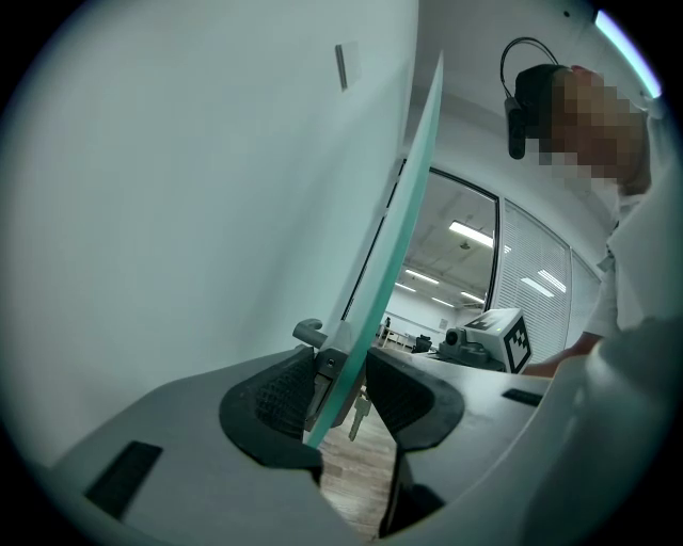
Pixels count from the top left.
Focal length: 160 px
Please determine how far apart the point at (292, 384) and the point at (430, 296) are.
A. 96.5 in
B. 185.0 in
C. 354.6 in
B

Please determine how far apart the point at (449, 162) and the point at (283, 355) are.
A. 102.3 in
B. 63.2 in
B

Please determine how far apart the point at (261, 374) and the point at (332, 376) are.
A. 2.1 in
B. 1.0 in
A

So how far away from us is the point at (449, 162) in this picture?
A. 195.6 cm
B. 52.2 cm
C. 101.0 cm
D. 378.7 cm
C

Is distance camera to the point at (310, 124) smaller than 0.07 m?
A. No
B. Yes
A

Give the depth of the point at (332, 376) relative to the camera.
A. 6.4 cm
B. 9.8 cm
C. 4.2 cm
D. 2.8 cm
B

